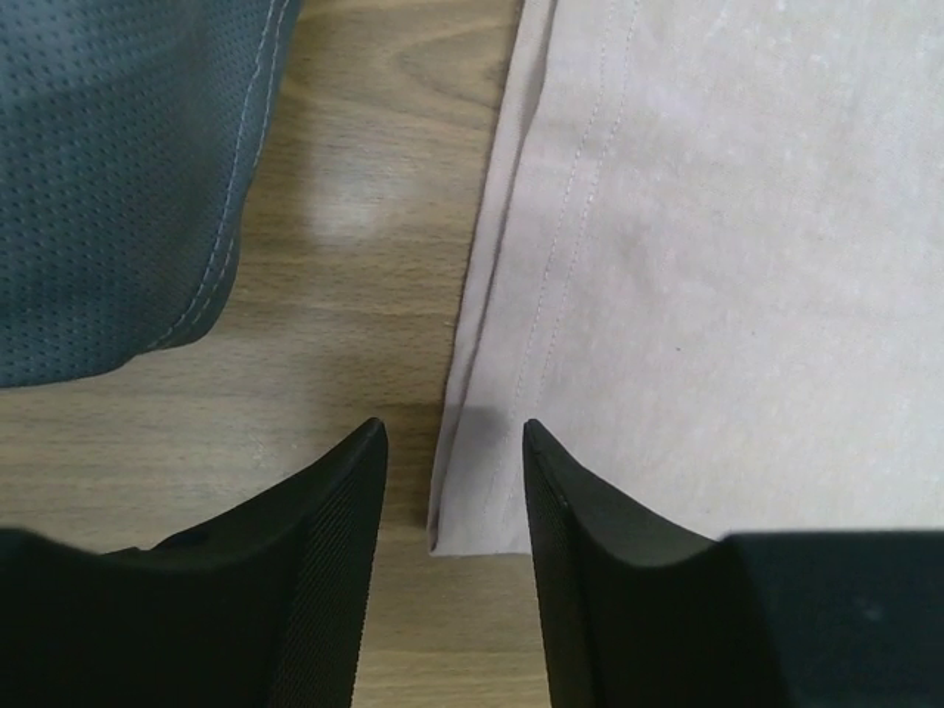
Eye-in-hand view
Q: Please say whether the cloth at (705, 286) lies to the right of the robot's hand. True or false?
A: True
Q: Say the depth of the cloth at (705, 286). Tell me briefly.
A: Close to 17.0 centimeters.
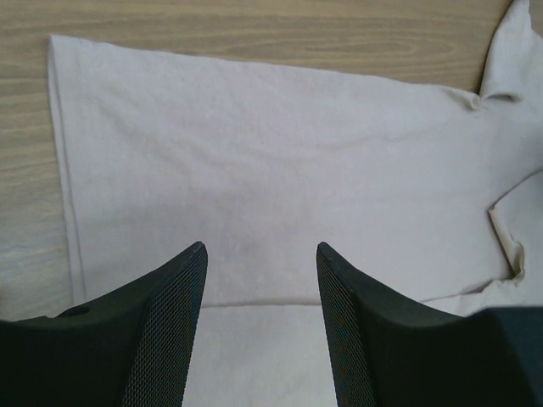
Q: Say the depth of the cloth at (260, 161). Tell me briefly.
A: Close to 26.0 centimeters.
